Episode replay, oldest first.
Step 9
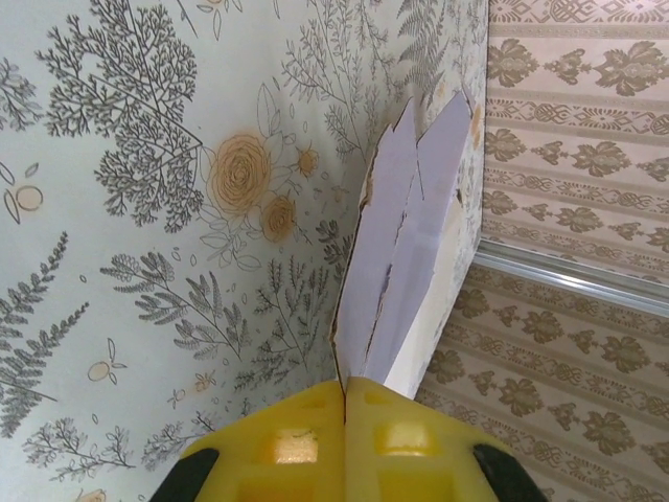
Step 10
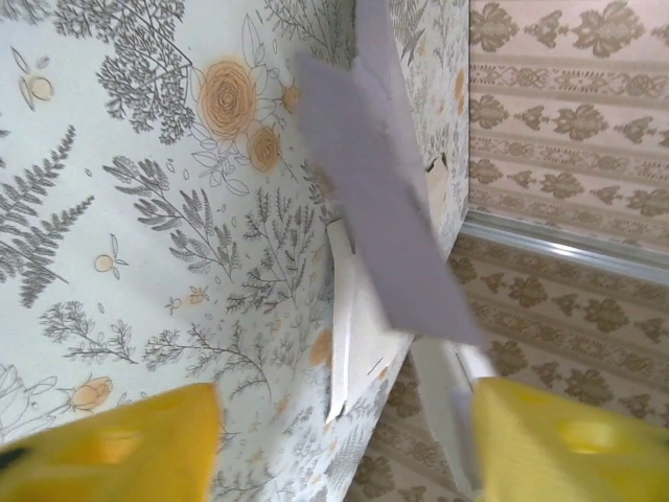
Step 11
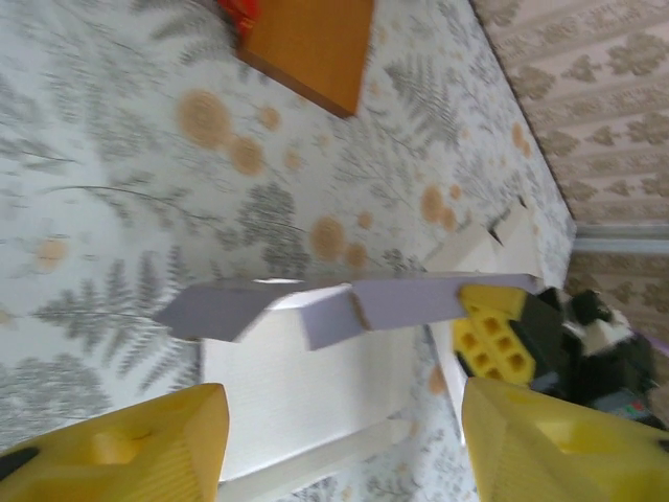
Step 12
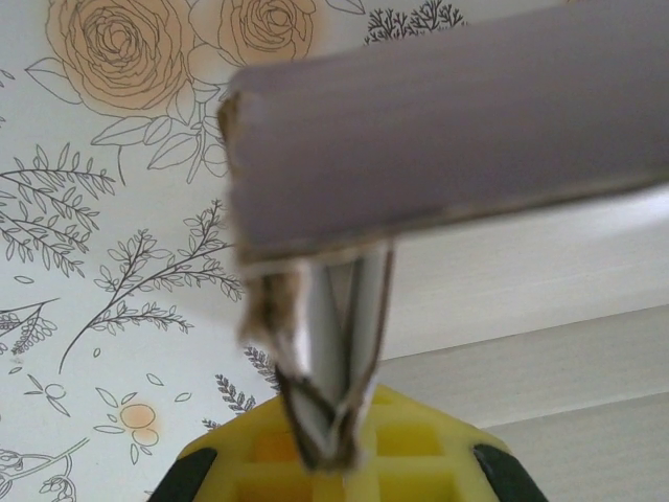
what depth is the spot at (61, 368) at 5.7 in
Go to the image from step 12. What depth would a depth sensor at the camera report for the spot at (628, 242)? 5.5 in
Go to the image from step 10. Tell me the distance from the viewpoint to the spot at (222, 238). 9.5 in
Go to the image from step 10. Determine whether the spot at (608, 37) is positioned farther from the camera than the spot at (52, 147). yes
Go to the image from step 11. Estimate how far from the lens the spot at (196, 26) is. 11.2 in
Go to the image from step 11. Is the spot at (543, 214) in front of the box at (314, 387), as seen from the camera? no
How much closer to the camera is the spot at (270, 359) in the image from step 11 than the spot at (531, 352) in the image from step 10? 15.3 in
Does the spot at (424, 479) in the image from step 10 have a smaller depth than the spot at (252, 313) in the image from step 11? no
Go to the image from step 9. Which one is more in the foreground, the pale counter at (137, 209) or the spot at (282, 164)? the pale counter at (137, 209)
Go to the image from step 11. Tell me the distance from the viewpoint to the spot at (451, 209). 20.5 in
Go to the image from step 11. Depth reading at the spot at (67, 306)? 9.4 in
